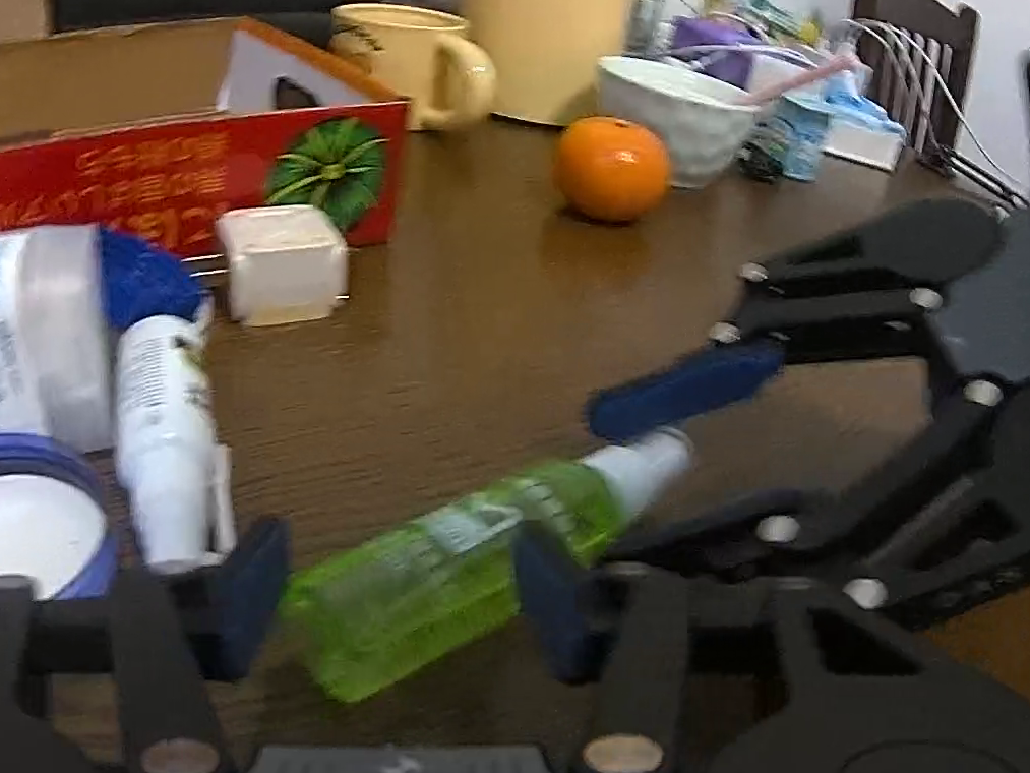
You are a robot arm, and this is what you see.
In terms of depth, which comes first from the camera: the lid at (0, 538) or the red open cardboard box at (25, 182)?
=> the lid
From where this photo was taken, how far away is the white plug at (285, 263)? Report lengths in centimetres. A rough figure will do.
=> 28 centimetres
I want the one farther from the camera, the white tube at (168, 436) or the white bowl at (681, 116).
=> the white bowl
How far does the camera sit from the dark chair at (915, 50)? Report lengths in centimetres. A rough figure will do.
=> 85 centimetres
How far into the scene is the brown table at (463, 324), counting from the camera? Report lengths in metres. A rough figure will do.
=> 0.31 metres
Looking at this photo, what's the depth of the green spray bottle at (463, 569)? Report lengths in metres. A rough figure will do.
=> 0.16 metres
